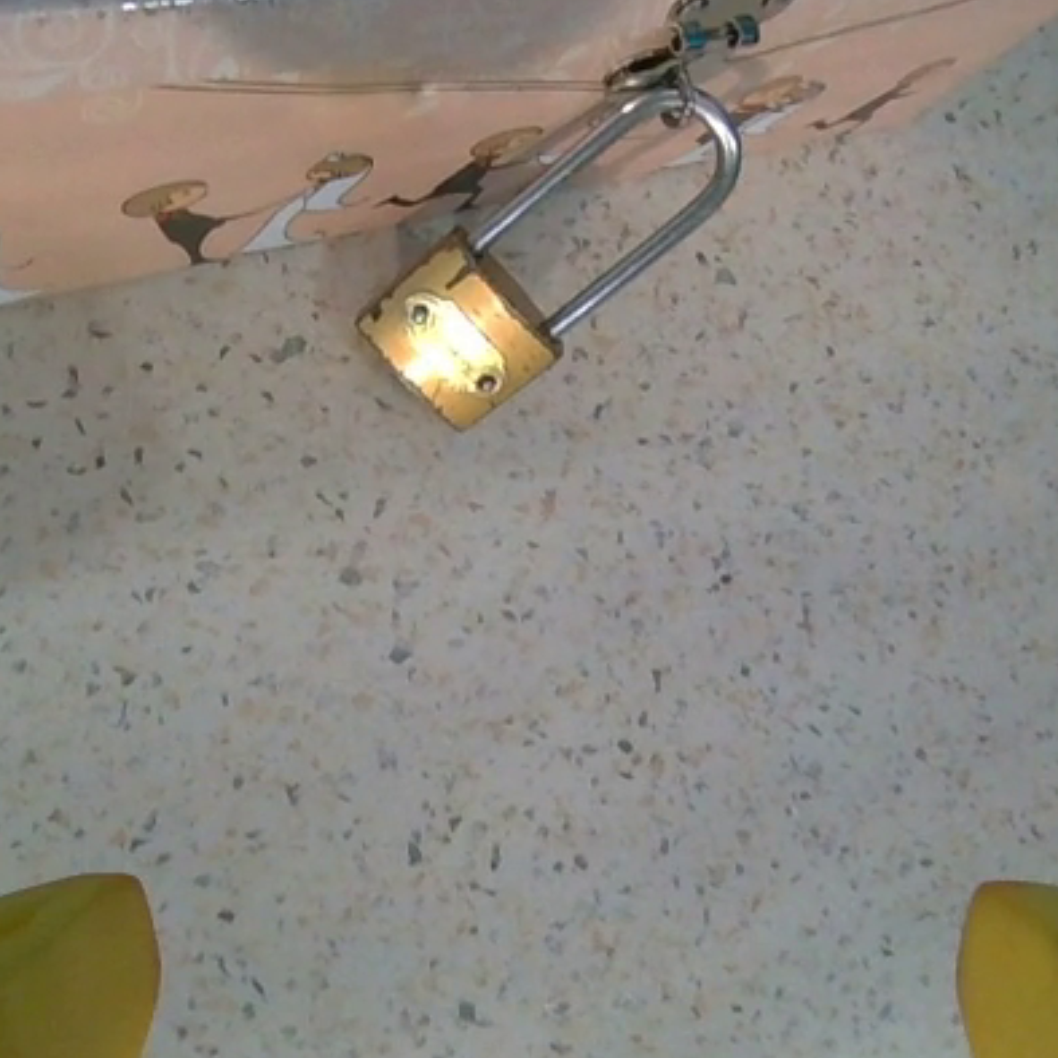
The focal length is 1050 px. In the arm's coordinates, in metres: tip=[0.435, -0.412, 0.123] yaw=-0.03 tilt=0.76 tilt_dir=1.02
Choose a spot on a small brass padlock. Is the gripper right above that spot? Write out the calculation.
Small brass padlock: pixel (460, 353)
Where the gripper would land: (304, 831)
Error right in the picture ≈ 0.020 m
Error up in the picture ≈ 0.087 m
Picture right, in the arm's axes = (cos(yaw), sin(yaw)) = (cos(-0.03), sin(-0.03)) = (1.000, -0.030)
Picture up, in the arm's axes = (-sin(yaw), cos(yaw)) = (0.030, 1.000)
Move = error right · picture right + error up · picture up = 0.020 · (1.000, -0.030) + 0.087 · (0.030, 1.000) = (0.023, 0.086) m
Goal = tip + move = (0.435, -0.412) + (0.023, 0.086) = (0.458, -0.326) m
Distance to move = √(0.023² + 0.086²) = 0.089 m
Lined up (within 0.02 m)? 0.089 ≥ 0.02, so no
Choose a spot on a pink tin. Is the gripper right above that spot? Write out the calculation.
Pink tin: pixel (353, 44)
Where the gripper would land: (304, 831)
Error right in the picture ≈ -0.014 m (as if seen from straight overhead; perspective puts the point's pixel right of the landing spot)
Error up in the picture ≈ 0.104 m
Picture right, in the arm's axes = (cos(yaw), sin(yaw)) = (cos(-0.03), sin(-0.03)) = (1.000, -0.030)
Picture up, in the arm's axes = (-sin(yaw), cos(yaw)) = (0.030, 1.000)
Move = error right · picture right + error up · picture up = -0.014 · (1.000, -0.030) + 0.104 · (0.030, 1.000) = (-0.011, 0.104) m
Goal = tip + move = (0.435, -0.412) + (-0.011, 0.104) = (0.424, -0.308) m
Distance to move = √((-0.011)² + 0.104²) = 0.105 m
Lined up (within 0.02 m)? 0.105 ≥ 0.02, so no
